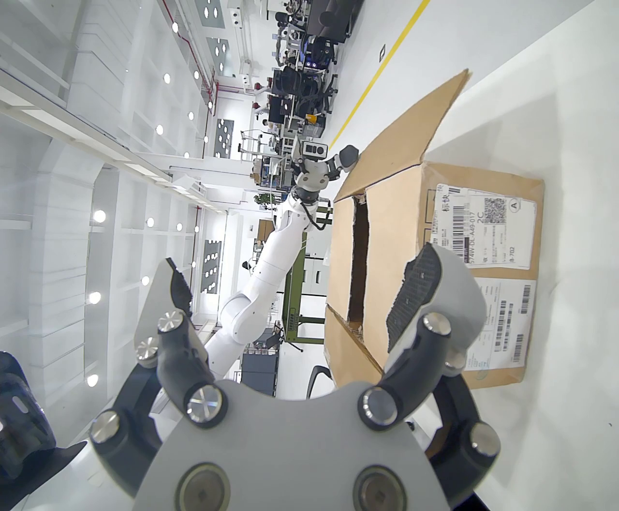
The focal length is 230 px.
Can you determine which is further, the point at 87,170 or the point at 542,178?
the point at 87,170

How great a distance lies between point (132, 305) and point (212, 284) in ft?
7.45

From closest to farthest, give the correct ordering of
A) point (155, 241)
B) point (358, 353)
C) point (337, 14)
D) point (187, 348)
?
point (187, 348), point (358, 353), point (337, 14), point (155, 241)

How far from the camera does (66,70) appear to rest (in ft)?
10.43

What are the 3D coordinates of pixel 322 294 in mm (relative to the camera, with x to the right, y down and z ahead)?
(222, 470, 2266)

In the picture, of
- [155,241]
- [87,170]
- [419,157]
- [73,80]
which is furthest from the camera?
[155,241]

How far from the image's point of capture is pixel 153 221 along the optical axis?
553.3 cm

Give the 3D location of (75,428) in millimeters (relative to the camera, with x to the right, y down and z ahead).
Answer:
(-4101, 3338, 3798)

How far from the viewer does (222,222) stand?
23.338 ft

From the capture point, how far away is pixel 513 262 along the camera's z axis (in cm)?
23.5

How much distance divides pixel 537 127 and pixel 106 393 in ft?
21.81

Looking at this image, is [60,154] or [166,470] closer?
[166,470]

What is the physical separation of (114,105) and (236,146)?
118.54 inches

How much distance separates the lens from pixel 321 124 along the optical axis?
3932mm

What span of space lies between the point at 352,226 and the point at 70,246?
5.14m

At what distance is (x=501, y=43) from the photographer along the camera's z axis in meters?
0.83

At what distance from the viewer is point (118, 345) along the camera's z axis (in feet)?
15.30

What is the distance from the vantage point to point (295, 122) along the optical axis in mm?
4246

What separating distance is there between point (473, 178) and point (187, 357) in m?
0.28

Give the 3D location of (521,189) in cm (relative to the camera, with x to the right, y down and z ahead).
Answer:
(24.3, -6.2, 23.1)

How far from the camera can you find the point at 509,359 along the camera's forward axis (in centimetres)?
24.0

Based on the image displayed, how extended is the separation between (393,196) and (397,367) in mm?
237

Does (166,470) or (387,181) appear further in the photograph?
(387,181)
